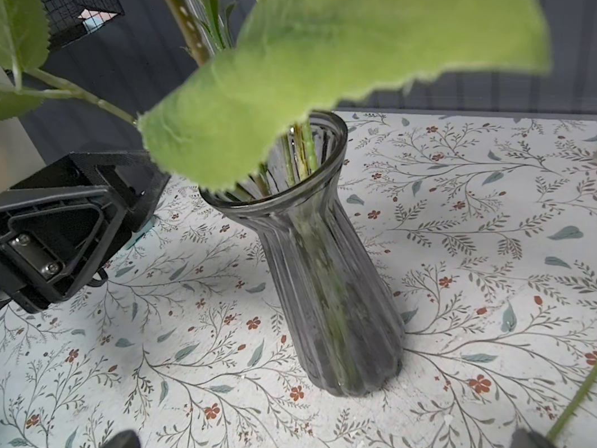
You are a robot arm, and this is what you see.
far object the spot at x=450, y=167 vs the spot at x=249, y=327: the spot at x=450, y=167
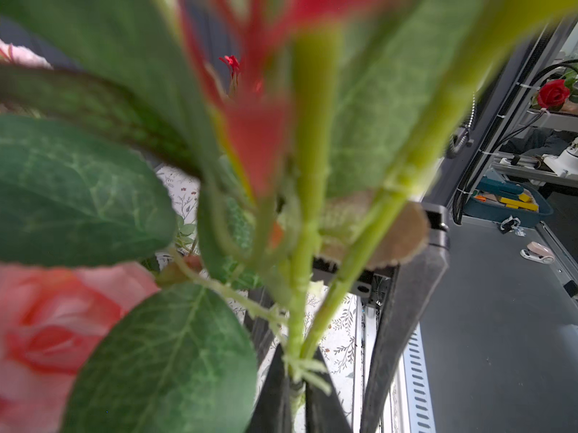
far object the spot at x=572, y=261 vs the spot at x=443, y=383: the spot at x=572, y=261
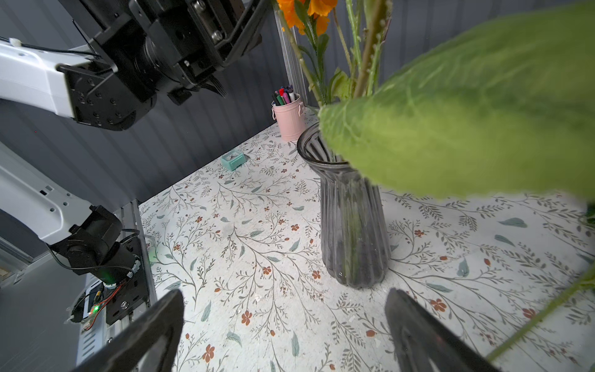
far object the spot at x=215, y=326 vs the spot at x=506, y=292: the spot at x=215, y=326
